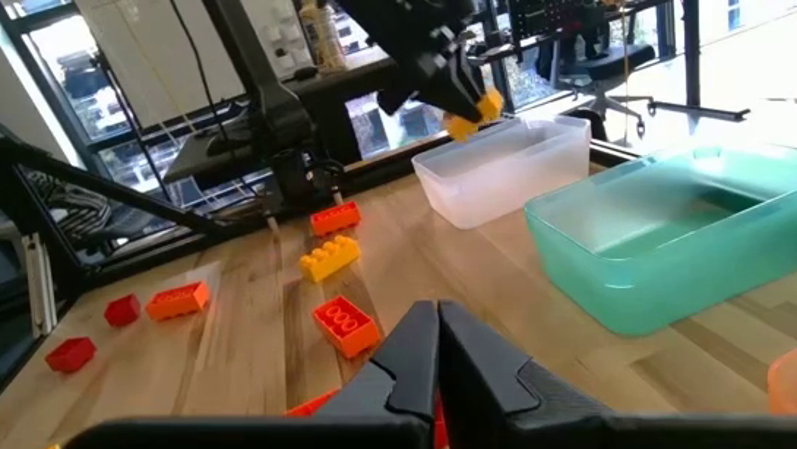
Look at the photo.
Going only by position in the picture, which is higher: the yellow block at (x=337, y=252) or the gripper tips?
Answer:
The yellow block at (x=337, y=252) is higher in the picture.
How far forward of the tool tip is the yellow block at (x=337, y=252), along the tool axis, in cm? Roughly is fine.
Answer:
About 40 cm, forward only.
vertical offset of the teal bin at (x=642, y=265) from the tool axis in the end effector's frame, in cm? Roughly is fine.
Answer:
The up/down offset of the teal bin at (x=642, y=265) from the tool axis, in the gripper's own frame, is 6 cm down.
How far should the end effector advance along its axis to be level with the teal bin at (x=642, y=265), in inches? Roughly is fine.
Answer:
Around 6 in to go.
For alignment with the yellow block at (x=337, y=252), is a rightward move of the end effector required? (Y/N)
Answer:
N
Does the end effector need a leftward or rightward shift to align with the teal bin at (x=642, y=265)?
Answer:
I'm going with right.
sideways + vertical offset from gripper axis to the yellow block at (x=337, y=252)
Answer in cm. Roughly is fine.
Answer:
The gripper should go 8 cm left and 15 cm down.
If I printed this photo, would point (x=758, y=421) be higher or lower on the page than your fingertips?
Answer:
In the photo, point (x=758, y=421) appears lower than the fingertips.
